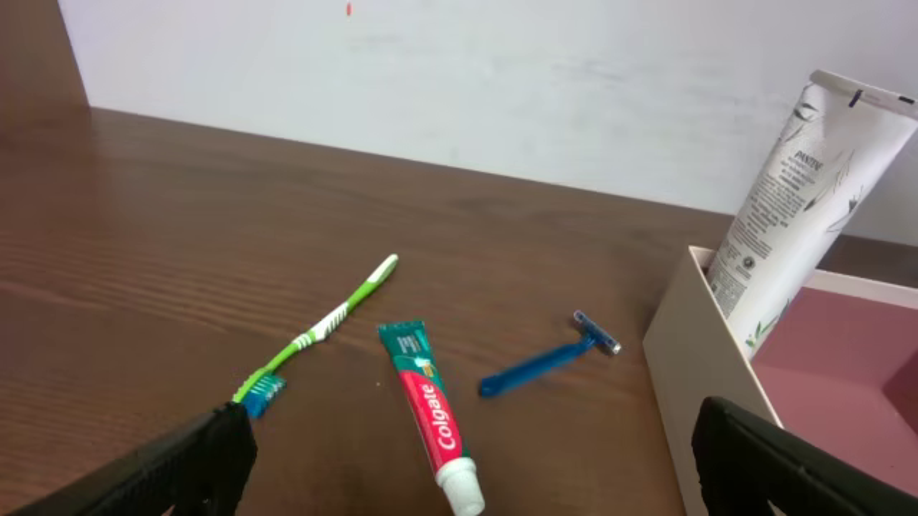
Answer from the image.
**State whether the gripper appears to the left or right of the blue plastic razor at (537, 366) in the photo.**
left

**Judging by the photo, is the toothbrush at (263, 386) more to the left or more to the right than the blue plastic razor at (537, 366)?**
left

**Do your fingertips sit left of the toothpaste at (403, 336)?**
no

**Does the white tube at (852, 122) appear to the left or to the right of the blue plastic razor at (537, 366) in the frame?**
right

